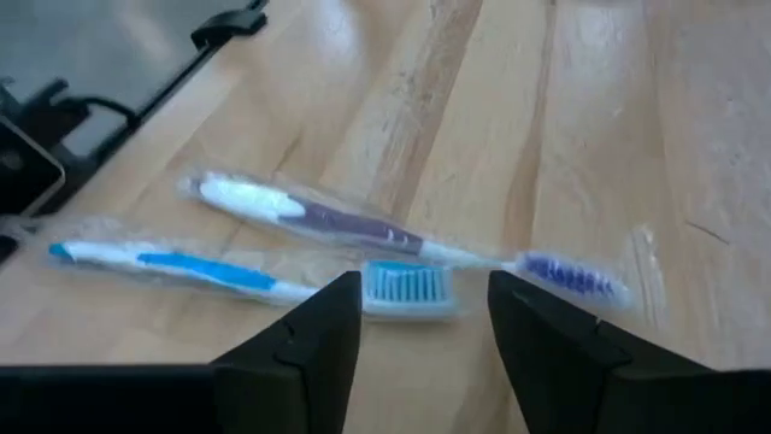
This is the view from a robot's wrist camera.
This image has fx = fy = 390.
(1) Which has fewer pixel columns between it and the image's left edge: the purple toothbrush at x=363, y=226 or the blue toothbrush at x=211, y=268?
Solution: The blue toothbrush.
(2) Imagine showing someone this image flipped left-to-right; which object would they see farther right, the purple toothbrush at x=363, y=226 or the blue toothbrush at x=211, y=268?
Solution: The blue toothbrush.
